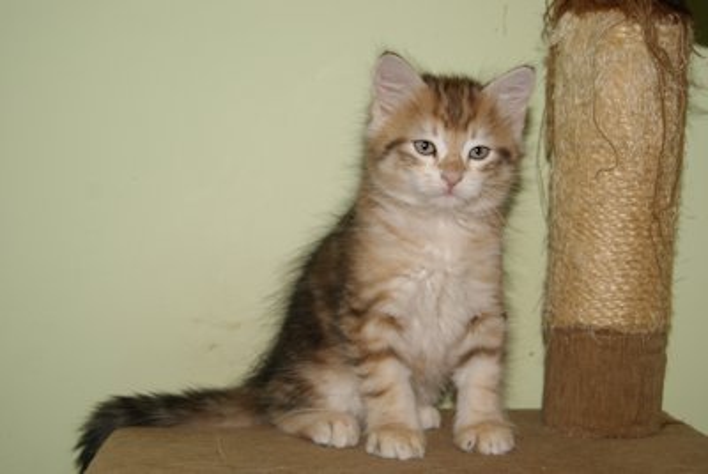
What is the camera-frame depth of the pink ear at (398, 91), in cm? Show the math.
Opposite edges: (421, 77), (367, 131)
Actual span across the view: about 5.1 cm
Span in the image = sqrt((421 - 367)^2 + (131 - 77)^2) = 76 px
Focal length: about 1020 px
Depth = focal length * actual span / span in the image = 1020 * 5.1 / 76 = 68.4 cm
